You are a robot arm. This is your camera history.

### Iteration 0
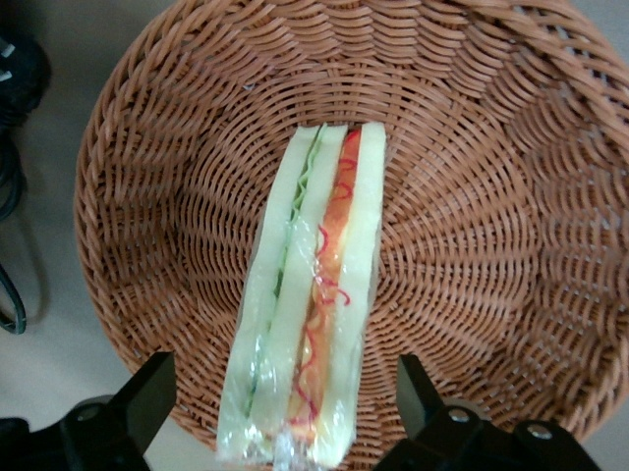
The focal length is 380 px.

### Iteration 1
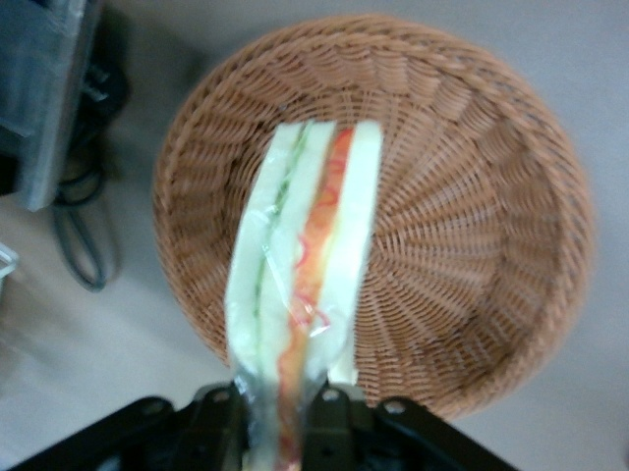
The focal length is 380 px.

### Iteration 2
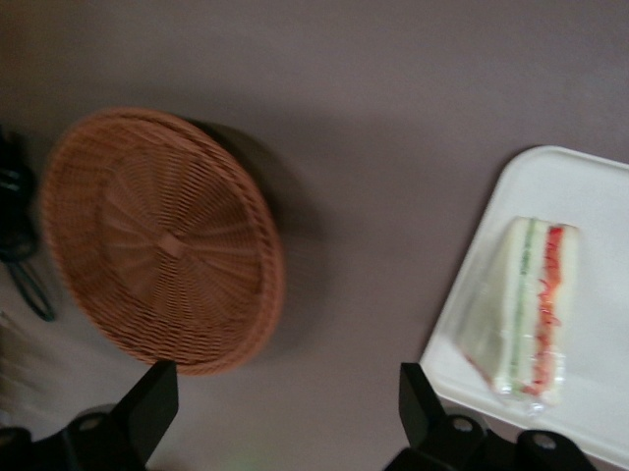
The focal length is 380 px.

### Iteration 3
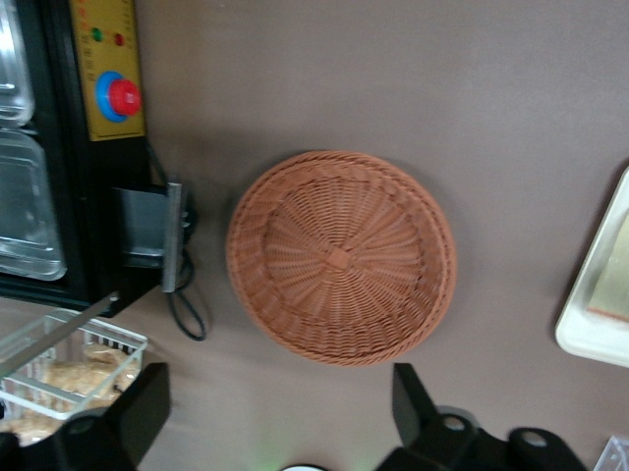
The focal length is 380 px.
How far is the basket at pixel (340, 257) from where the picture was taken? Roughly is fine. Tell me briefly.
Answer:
It's 20 in away.
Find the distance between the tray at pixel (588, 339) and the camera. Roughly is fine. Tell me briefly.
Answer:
Looks like 19 in.
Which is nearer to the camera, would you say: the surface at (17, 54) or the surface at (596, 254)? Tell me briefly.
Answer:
Closer: the surface at (17, 54)
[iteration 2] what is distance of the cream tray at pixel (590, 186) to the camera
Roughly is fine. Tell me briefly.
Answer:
12 in.
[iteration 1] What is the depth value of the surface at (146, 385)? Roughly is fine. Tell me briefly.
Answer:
Somewhere near 18 in.
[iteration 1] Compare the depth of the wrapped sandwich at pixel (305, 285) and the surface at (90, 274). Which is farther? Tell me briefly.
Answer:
The surface at (90, 274), it's more distant.
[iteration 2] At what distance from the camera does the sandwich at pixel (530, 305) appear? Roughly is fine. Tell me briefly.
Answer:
Depth: 12 in.
